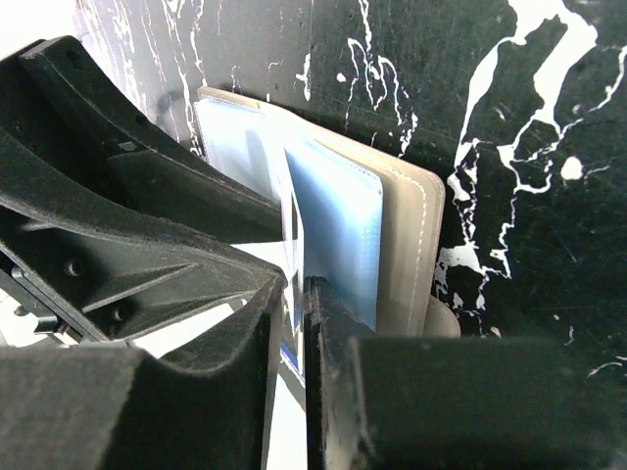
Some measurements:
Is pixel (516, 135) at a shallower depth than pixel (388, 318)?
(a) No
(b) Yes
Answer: (b)
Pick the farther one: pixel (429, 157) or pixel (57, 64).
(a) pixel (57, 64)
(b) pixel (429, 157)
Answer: (a)
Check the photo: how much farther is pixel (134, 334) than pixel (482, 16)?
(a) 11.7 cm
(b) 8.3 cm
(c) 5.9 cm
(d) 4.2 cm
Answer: (b)
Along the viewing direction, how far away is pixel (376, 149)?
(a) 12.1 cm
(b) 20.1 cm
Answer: (a)
